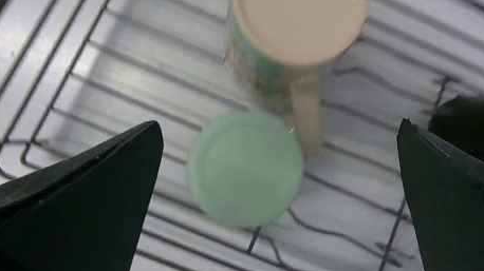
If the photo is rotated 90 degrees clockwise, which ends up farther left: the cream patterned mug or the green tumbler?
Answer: the green tumbler
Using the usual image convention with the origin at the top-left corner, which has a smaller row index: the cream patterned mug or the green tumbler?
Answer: the cream patterned mug
